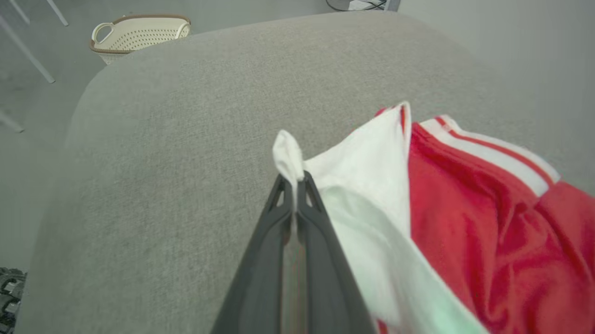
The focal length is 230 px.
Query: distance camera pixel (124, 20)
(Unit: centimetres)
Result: approx. 74.7 centimetres
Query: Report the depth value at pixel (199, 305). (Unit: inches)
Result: approx. 4.8 inches
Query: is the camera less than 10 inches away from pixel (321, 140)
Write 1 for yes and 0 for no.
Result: 1
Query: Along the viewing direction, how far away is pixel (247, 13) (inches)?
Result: approx. 51.7 inches
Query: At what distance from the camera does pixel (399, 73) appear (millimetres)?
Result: approx. 243 millimetres
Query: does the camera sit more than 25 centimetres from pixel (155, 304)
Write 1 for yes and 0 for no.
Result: 0
